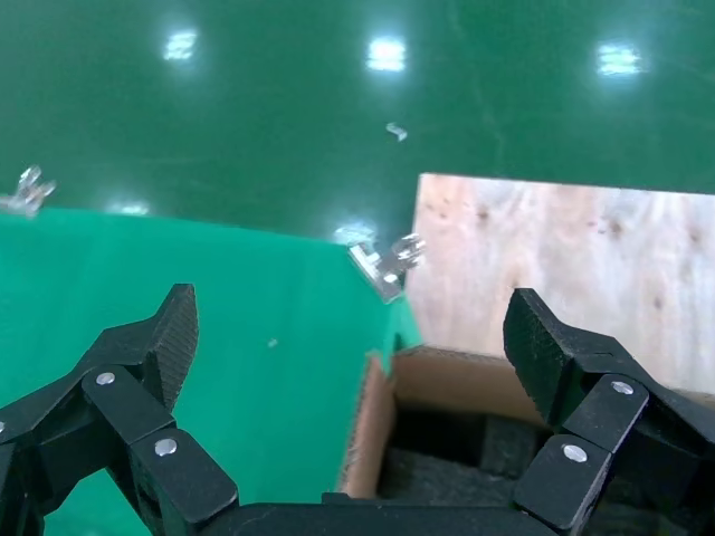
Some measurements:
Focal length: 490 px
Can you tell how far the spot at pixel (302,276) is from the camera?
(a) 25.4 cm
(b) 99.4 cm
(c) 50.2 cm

(c)

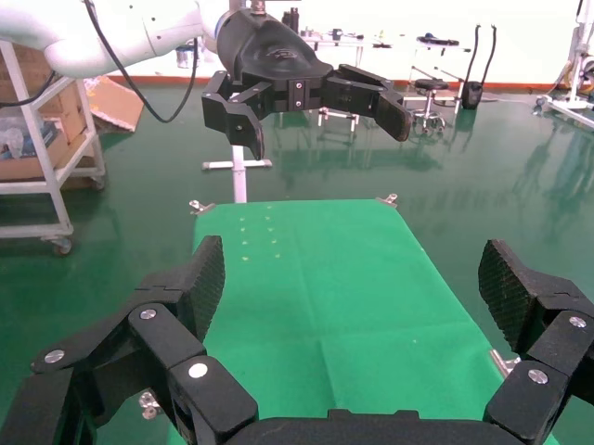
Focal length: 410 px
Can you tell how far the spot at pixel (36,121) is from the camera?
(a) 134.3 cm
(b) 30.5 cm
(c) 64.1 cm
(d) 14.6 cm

(a)

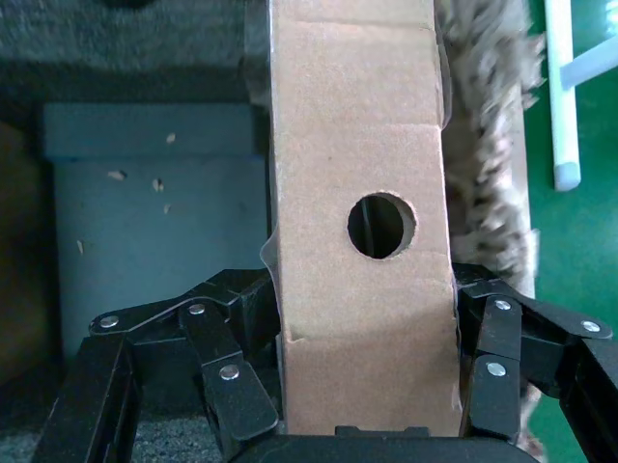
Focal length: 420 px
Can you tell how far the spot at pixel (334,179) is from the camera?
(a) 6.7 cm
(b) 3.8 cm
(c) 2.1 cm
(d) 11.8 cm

(d)

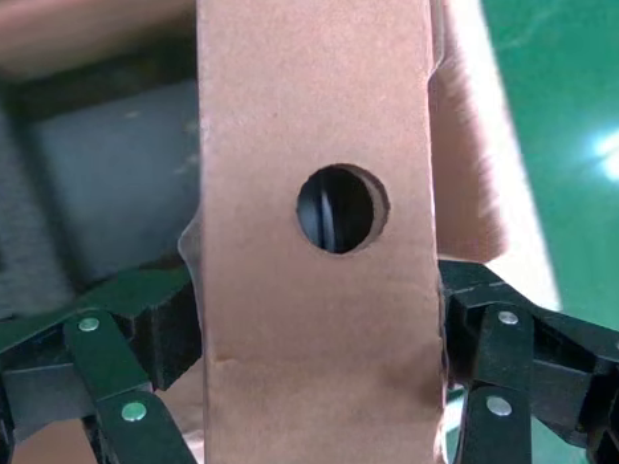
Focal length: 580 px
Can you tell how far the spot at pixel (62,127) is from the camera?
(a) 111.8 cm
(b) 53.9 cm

(b)

